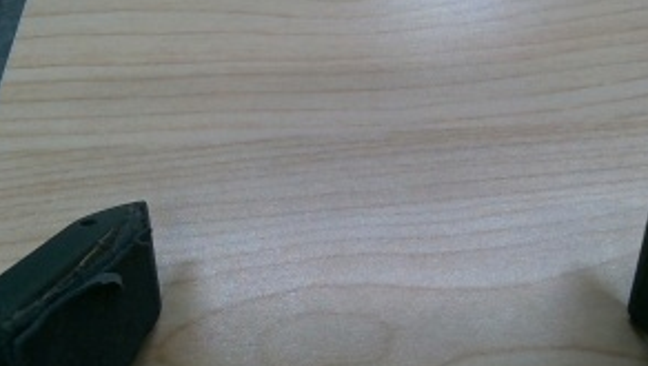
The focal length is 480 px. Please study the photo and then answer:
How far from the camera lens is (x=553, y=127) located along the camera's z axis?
112 mm

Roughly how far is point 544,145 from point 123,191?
0.096 meters

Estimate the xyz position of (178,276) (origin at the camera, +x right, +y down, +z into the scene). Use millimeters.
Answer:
(-30, 19, 99)

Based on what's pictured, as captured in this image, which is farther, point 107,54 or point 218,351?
point 107,54

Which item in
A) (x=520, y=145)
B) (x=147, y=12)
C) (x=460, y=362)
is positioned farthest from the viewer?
(x=147, y=12)

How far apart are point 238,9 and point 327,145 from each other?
49 mm

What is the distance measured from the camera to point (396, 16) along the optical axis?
130 millimetres

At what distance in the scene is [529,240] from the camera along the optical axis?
3.90 inches

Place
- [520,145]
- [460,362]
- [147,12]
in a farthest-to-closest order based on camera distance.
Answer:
1. [147,12]
2. [520,145]
3. [460,362]

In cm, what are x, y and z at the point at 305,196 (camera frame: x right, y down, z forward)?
(-0.4, 0.3, 10.7)

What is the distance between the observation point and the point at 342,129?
0.114 m

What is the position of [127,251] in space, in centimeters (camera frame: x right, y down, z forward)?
(-3.0, 1.1, 7.5)

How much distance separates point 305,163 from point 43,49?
78mm

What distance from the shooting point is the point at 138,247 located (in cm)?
7.8

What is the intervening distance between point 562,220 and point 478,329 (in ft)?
0.102

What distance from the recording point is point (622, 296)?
92 millimetres

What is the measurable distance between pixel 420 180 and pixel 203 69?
62 millimetres

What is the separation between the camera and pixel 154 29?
13.2 cm

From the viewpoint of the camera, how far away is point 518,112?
0.115 meters

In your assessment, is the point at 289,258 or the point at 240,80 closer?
the point at 289,258

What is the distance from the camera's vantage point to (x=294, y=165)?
111mm

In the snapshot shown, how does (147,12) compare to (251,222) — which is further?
(147,12)

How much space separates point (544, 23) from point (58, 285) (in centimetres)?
12.6
